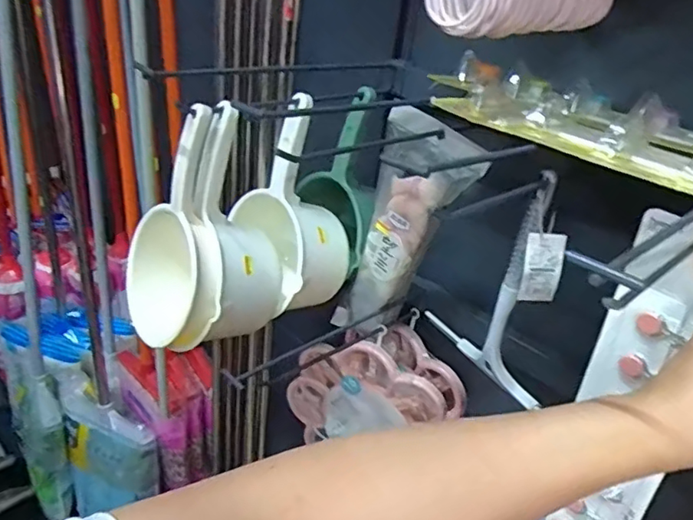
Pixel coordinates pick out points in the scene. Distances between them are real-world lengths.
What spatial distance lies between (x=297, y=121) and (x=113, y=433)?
839 mm

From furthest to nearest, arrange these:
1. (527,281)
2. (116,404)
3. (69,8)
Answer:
1. (116,404)
2. (69,8)
3. (527,281)

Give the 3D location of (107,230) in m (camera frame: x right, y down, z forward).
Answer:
(-0.629, -0.078, 1.502)

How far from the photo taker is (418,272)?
782mm

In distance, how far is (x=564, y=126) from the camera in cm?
49.2

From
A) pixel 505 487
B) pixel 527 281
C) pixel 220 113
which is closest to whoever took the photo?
pixel 505 487

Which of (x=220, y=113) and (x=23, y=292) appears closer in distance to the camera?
(x=220, y=113)

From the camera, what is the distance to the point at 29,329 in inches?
52.43

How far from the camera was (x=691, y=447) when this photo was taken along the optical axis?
1.049ft

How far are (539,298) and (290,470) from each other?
32.2cm

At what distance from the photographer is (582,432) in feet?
1.070

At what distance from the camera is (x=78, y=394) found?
1240 millimetres

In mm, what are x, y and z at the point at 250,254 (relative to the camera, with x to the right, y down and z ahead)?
(-111, -7, 655)

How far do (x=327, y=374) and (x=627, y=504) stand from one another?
0.463 metres

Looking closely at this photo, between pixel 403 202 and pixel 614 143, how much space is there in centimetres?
26.6

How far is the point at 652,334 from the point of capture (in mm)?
468

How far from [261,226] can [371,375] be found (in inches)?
10.34

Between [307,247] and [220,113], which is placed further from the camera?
[307,247]

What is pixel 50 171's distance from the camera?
1706 mm

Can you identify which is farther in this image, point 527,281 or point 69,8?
point 69,8

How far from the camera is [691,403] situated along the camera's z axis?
323mm

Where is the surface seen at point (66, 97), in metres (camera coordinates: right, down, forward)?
(-0.540, -0.314, 1.098)

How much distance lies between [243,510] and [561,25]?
0.457 m
